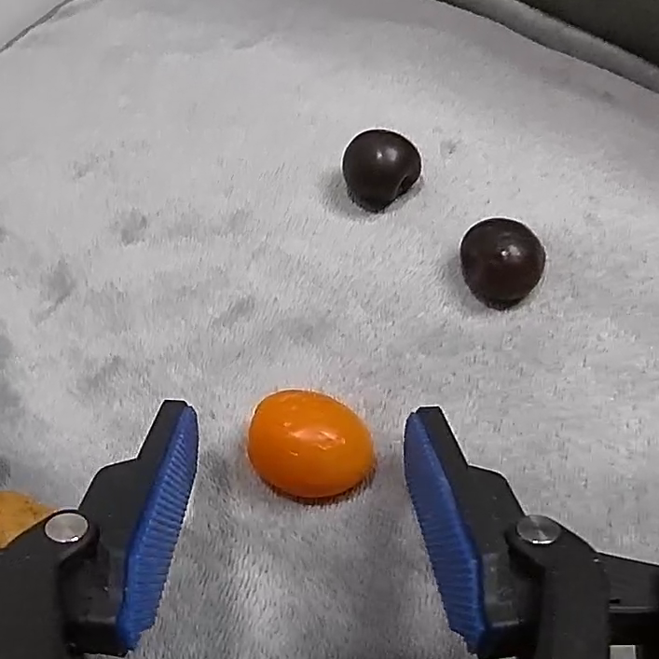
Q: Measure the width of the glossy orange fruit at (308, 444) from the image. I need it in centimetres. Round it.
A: around 3 centimetres
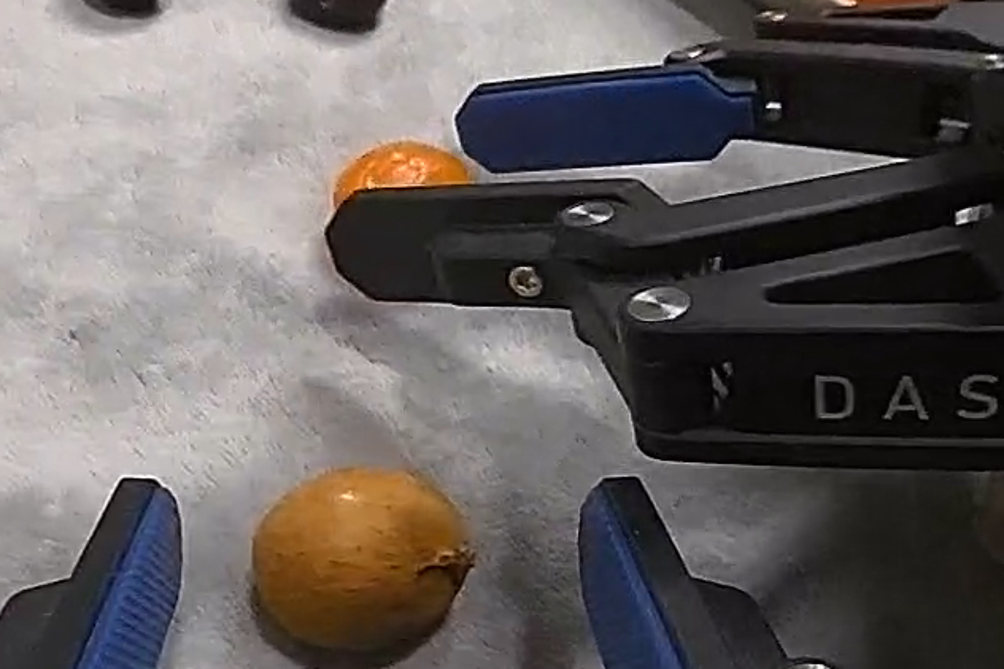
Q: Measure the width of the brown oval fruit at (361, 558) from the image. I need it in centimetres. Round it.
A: around 3 centimetres
